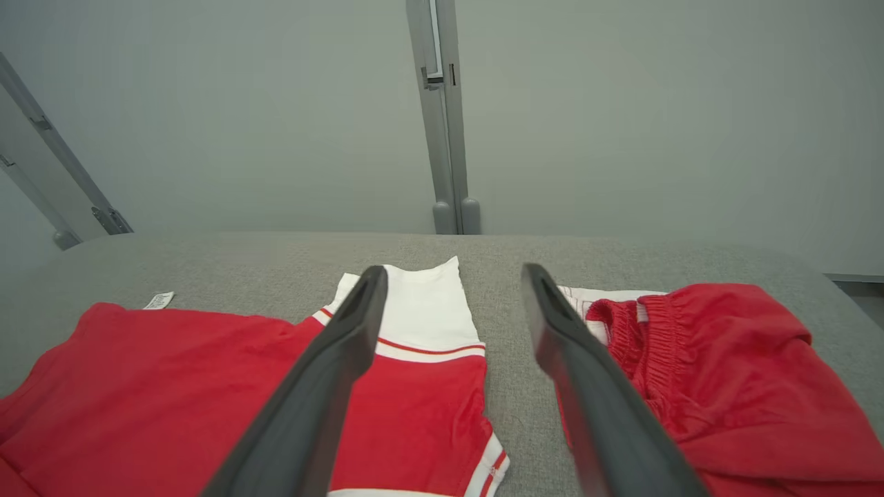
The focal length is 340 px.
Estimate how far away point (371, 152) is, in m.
0.623
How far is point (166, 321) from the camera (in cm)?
30.5
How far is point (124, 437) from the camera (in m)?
0.219
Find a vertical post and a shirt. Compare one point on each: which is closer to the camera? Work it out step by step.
Vertical post: at (442, 137), depth ≈ 58.4 cm
Shirt: at (206, 373), depth ≈ 25.5 cm
Depths: 25.5 < 58.4
Closer to the camera: shirt
